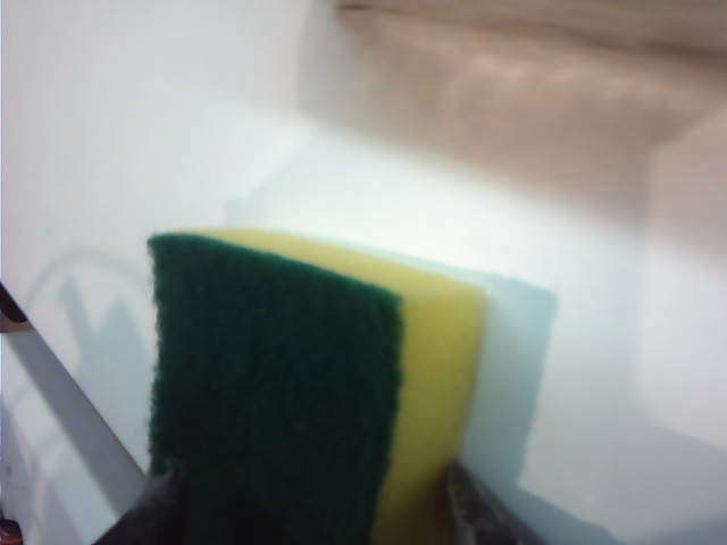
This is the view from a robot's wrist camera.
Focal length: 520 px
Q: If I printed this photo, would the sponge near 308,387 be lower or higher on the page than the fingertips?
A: Higher
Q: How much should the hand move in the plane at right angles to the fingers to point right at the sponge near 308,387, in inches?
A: Left by 0.1 inches, up by 0.7 inches
